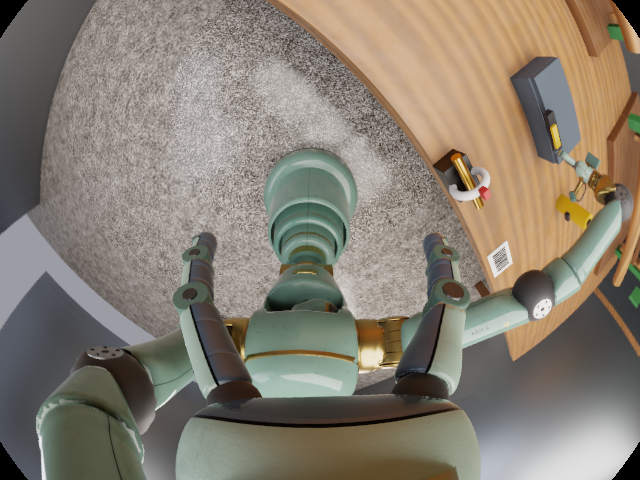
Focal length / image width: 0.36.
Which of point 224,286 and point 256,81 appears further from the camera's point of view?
point 224,286

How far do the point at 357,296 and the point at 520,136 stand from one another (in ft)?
4.973

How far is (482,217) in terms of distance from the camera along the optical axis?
1.496 feet

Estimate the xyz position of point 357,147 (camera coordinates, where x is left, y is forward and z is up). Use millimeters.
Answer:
(-194, 1106, 480)

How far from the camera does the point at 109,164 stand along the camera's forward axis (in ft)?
3.410

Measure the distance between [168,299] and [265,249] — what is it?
118.3 centimetres

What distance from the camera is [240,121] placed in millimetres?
1011

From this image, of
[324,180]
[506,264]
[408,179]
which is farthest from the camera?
[408,179]

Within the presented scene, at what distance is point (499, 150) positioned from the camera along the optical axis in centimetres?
36.5

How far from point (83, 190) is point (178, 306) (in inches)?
86.86

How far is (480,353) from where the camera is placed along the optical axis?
1940mm

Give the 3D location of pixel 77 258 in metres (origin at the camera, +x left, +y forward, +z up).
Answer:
(2.671, 1.476, -0.204)

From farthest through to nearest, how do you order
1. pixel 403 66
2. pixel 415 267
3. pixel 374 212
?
pixel 415 267 → pixel 374 212 → pixel 403 66

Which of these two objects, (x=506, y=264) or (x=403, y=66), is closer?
(x=403, y=66)

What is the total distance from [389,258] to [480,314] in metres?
1.237

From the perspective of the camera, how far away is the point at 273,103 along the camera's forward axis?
3.188 feet

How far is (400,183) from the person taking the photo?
1.213 meters

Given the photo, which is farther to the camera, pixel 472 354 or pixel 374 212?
pixel 472 354

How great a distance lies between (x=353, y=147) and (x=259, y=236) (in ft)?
2.518

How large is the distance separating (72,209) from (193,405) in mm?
3202

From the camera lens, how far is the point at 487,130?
0.345 metres

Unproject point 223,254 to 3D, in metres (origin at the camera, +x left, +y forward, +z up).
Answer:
(0.657, 1.455, -0.099)

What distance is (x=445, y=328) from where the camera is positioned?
4.7 cm
